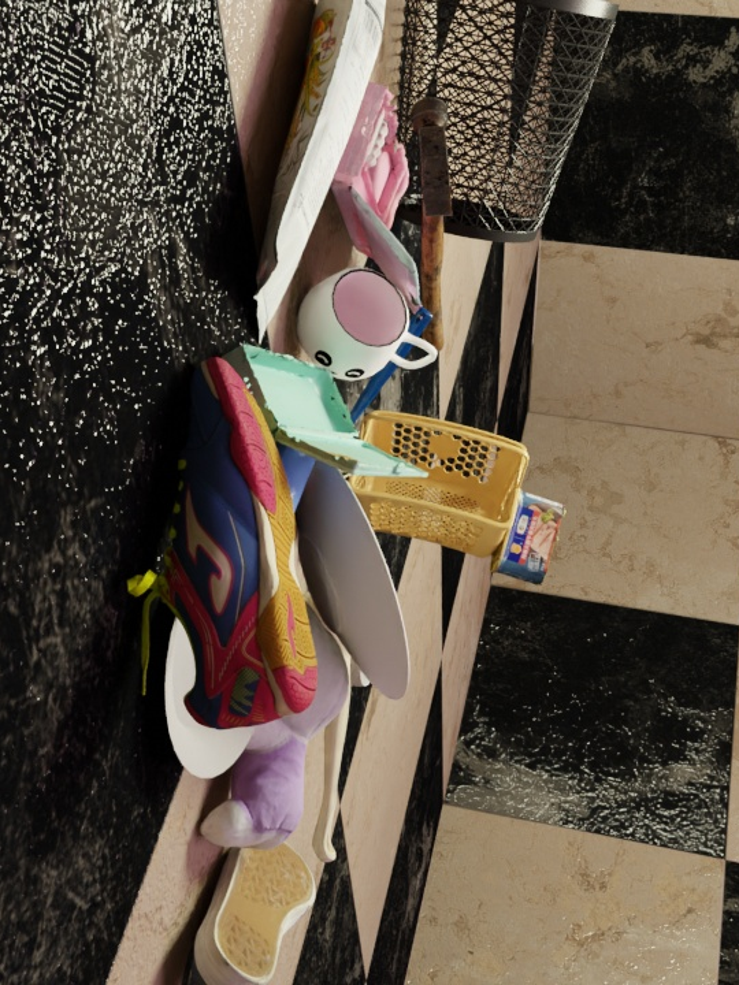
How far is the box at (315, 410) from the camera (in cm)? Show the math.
Edge pixels: (227, 355), (426, 475)
Actual span across the view ≈ 17.6 cm
Span in the image = √((426 - 227)² + (475 - 355)²) = 232 px
Focal length ≈ 1260 px
Distance = focal length × actual span / span in the image = 1260 × 17.6 / 232 = 95.6 cm
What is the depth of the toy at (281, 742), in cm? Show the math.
Edge pixels: (336, 636), (226, 849)
Actual span across the view ≈ 20.2 cm
Span in the image = √((336 - 226)² + (849 - 636)²) = 240 px
Distance = focal length × actual span / span in the image = 1260 × 20.2 / 240 = 106.0 cm
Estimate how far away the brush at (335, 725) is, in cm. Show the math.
Edge pixels: (331, 631), (333, 861)
Actual span across the view ≈ 22.2 cm
Span in the image = √((333 - 331)² + (861 - 631)²) = 230 px
Distance = focal length × actual span / span in the image = 1260 × 22.2 / 230 = 121.6 cm
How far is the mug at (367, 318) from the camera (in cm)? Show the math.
Edge pixels: (299, 348), (436, 348)
Actual span across the view ≈ 11.7 cm
Span in the image = 436 - 299 = 137 px
Distance = focal length × actual span / span in the image = 1260 × 11.7 / 137 = 107.6 cm
